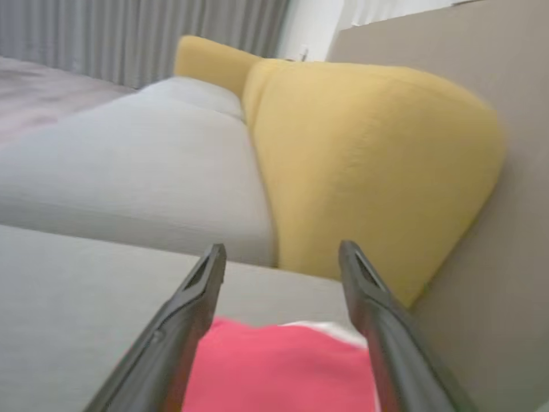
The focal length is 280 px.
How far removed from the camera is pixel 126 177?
0.523m

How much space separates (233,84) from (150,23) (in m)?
1.355

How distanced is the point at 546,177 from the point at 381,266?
287 mm

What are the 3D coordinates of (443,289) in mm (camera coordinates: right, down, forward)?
(337, 166, 542)

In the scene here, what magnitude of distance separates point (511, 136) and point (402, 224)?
0.245 metres

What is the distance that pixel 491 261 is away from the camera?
1.540ft

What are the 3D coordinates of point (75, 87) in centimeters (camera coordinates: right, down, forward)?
(-176.1, -104.8, 254.7)

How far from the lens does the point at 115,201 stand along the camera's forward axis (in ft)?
1.543

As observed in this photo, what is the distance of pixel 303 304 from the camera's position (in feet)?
1.105

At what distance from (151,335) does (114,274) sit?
26.3cm

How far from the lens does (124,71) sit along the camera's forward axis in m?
3.203

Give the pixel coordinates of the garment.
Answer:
(283, 372)

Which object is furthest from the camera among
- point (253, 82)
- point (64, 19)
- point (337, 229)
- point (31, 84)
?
point (64, 19)

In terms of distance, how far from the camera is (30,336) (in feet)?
0.652

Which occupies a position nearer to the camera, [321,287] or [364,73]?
[321,287]

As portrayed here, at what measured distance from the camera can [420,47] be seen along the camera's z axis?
0.800m

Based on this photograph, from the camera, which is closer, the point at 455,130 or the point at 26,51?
the point at 455,130

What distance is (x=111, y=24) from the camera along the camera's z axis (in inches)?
118.14
